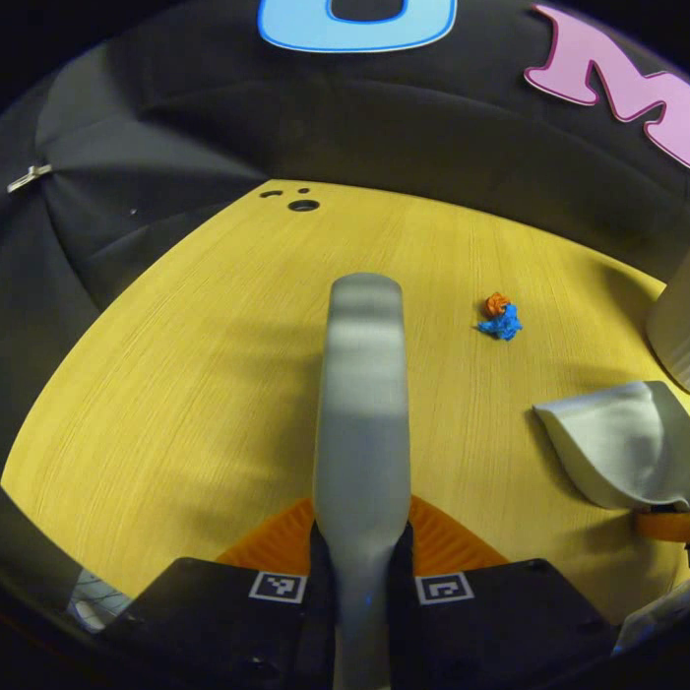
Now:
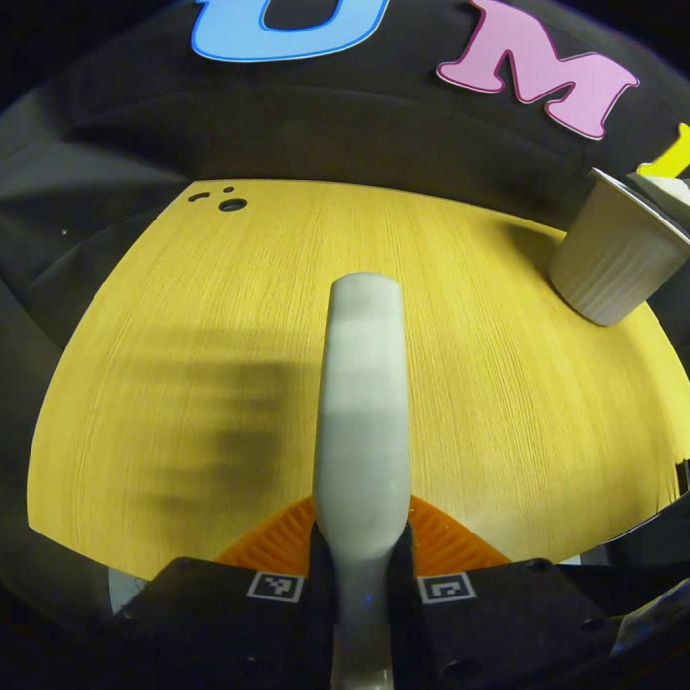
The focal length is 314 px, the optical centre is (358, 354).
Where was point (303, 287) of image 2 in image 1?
hidden
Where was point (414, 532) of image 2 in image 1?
on the gripper
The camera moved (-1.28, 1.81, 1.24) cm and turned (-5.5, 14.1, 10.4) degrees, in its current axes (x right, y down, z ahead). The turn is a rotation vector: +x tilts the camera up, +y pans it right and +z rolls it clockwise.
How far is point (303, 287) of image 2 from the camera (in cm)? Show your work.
In image 1: hidden, so can't triangulate
Estimated depth ≈ 37.6 cm
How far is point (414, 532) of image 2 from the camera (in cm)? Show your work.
In image 1: it moves with the camera, so can't triangulate
Estimated depth ≈ 10.3 cm
